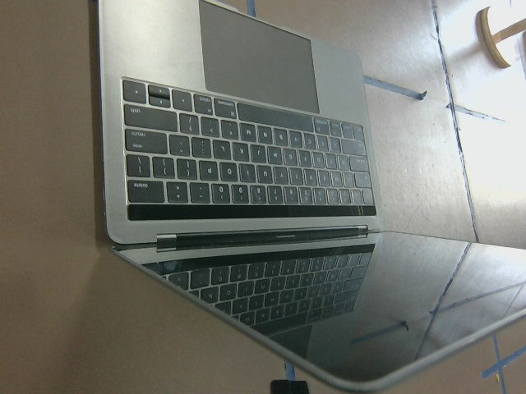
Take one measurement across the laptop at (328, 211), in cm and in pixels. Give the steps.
Real span ≈ 29.2 cm
Opposite edges: (100, 73), (510, 321)
Apparent span = √((510 − 100)² + (321 − 73)²) = 479 px
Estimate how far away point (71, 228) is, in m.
0.25
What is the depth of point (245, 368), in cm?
30.9
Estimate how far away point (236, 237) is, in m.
0.32
